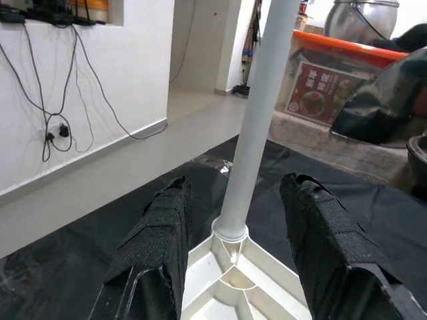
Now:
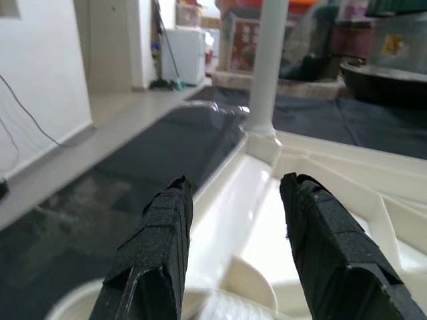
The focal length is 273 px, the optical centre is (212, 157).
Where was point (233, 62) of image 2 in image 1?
[291, 104]
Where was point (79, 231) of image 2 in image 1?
out of view
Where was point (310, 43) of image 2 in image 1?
[386, 100]
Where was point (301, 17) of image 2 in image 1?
[381, 70]
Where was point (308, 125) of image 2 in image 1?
hidden
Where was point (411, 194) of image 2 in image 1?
out of view
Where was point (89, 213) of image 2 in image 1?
out of view
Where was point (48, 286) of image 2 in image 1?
out of view
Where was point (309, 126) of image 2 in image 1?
hidden
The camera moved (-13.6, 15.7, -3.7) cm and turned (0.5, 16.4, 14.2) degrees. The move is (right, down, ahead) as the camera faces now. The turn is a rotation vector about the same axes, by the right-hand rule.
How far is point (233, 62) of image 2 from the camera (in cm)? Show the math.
Match in image 1: (291, 104)
Lens distortion: small
Without the rotation = (291, 104) rotated by (-0.5, -16.4, -14.2) degrees = (197, 100)
Parallax in y = 100 - 62 = 38 px
Pixels from centre = 100 - 157 = -57 px
Depth = (focal length × move down - pixels from centre × move ahead) / parallax = (273 × 15.7 - (-57) × (-3.7)) / 38 = (4286.1 - 210.9) / 38 = 4075.2 / 38 = 107.2 cm
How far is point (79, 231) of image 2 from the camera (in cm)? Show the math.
Match in image 1: out of view, so can't triangulate
Depth by eye ≈ 24.6 cm
